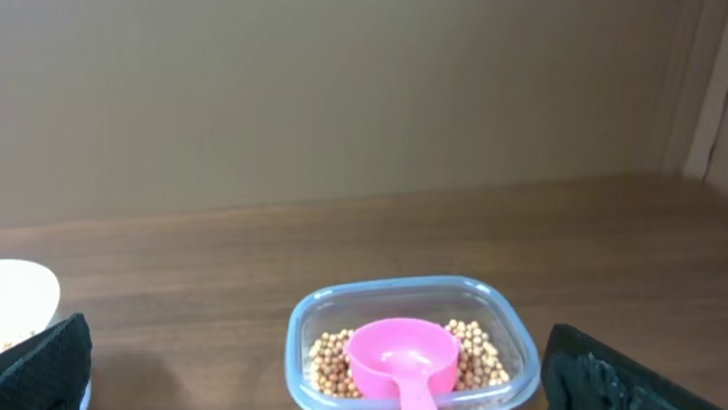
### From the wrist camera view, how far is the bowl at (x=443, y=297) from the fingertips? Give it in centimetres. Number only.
29.2

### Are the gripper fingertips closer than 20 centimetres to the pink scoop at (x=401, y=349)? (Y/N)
N

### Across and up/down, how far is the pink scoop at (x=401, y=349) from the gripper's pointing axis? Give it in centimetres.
6.0 to the right and 19.1 down

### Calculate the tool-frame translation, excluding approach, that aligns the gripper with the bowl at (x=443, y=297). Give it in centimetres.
9.6 to the right and 16.7 down

